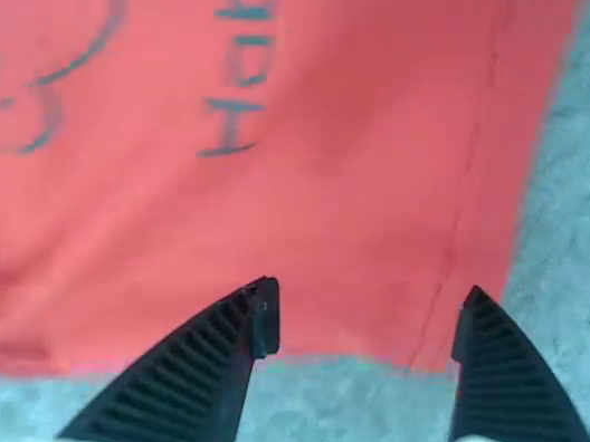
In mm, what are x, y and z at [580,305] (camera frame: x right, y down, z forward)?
(99, 29, 172)

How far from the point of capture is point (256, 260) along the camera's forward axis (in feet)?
0.53

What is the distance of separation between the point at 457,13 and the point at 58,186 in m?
0.12

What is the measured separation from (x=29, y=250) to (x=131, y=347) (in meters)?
0.05

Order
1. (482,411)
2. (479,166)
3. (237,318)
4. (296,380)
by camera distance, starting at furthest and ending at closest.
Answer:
(296,380) → (479,166) → (237,318) → (482,411)

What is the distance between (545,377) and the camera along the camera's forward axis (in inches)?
3.53

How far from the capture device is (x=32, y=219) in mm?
160

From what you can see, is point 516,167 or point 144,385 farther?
point 516,167

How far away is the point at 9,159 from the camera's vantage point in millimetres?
151

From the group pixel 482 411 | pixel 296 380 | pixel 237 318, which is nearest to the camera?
pixel 482 411

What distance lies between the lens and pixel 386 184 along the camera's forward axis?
0.477 ft

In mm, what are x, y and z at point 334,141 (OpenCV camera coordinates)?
(11, -22, 141)

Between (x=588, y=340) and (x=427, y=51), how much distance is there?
4.87 inches

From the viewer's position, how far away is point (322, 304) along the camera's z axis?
16.7cm

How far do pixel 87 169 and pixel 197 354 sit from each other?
76 mm

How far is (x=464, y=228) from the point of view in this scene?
0.15m

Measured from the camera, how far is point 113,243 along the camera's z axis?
0.16 m

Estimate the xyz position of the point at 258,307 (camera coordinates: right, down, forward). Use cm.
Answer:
(-0.9, 2.1, 12.0)

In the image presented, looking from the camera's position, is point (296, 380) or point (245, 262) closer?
point (245, 262)

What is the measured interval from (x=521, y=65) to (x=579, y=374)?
124mm

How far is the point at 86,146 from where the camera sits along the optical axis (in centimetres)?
14.8

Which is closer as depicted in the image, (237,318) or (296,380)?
(237,318)

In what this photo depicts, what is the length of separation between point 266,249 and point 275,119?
4.2cm
